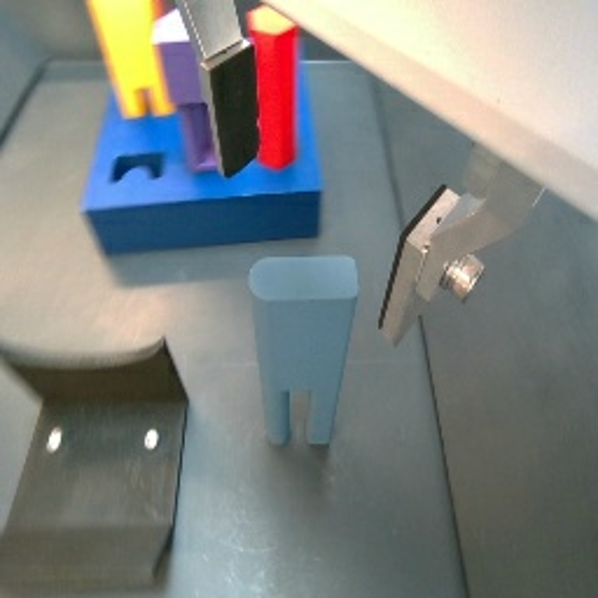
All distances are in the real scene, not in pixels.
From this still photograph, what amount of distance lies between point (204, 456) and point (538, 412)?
24.2 centimetres

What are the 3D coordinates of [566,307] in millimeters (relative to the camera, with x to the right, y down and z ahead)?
(188, 4, 247)

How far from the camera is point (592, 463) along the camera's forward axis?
21.3cm

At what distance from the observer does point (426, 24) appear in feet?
0.231

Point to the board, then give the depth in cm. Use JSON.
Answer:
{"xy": [202, 195], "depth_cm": 34.7}

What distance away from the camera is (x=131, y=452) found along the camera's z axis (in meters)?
0.282

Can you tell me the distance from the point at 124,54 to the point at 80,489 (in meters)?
0.303

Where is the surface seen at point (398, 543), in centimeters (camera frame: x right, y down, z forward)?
(7.7, 13.2, 26.1)

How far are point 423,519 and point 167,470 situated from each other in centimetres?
19.5

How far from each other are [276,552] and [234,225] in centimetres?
22.6

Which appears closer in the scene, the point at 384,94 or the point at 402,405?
the point at 402,405

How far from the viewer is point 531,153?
0.065 meters

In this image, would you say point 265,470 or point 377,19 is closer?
point 377,19

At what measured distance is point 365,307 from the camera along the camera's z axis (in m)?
0.352

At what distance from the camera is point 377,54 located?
79mm

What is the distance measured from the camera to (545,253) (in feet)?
0.879

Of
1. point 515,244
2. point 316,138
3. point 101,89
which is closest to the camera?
point 515,244

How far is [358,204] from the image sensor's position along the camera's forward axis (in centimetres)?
41.4
